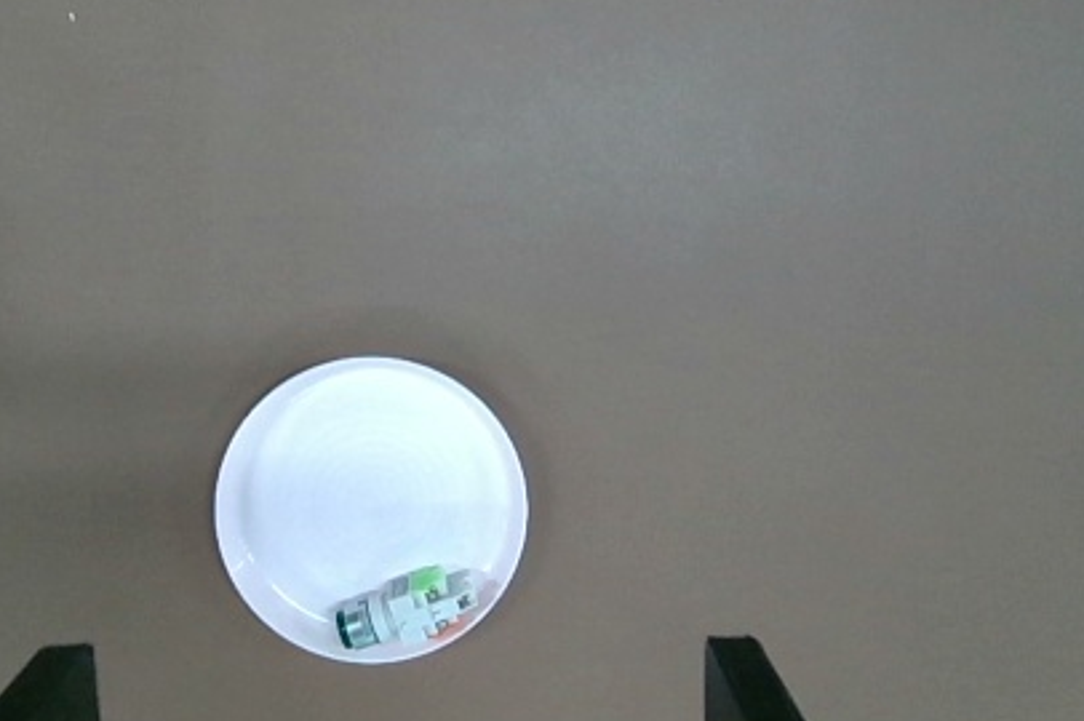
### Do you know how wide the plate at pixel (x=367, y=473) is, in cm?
18.3 cm

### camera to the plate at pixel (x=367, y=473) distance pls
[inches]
24.6 in

